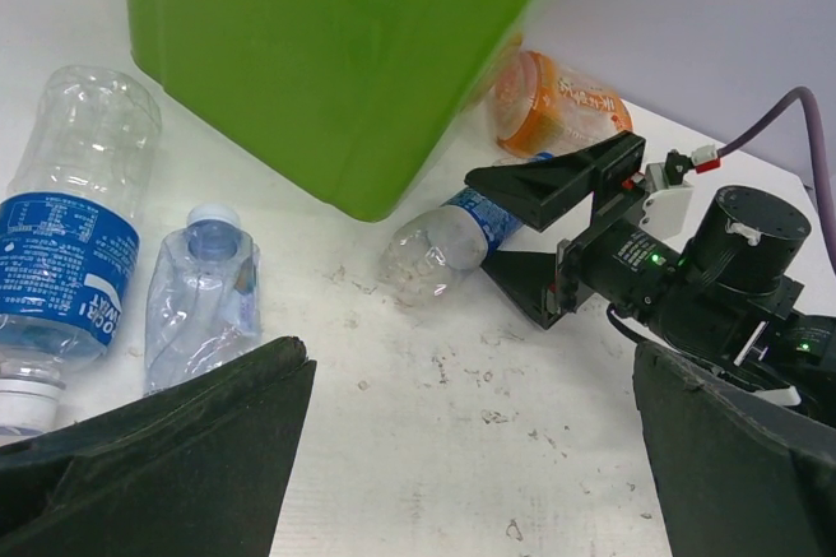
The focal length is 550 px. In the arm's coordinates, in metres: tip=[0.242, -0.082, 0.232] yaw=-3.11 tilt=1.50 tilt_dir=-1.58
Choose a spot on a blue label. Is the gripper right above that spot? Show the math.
Blue label: pixel (60, 245)
Where the gripper would land: (292, 514)
Offset right in the picture: about -0.147 m
Offset up in the picture: about 0.098 m
Picture right, in the arm's axes = (cos(yaw), sin(yaw)) = (cos(-3.11), sin(-3.11)) = (-1.000, -0.032)
Picture up, in the arm's axes = (-sin(yaw), cos(yaw)) = (0.032, -1.000)
Move = offset right * picture right + offset up * picture up = -0.147 * (-1.000, -0.032) + 0.098 * (0.032, -1.000) = (0.150, -0.093) m
New position = tip + move = (0.242, -0.082) + (0.150, -0.093) = (0.392, -0.175) m
Distance to move = sqrt(0.150^2 + (-0.093)^2) = 0.176 m
Lined up (within 0.02 m)? 0.176 >= 0.02, so no
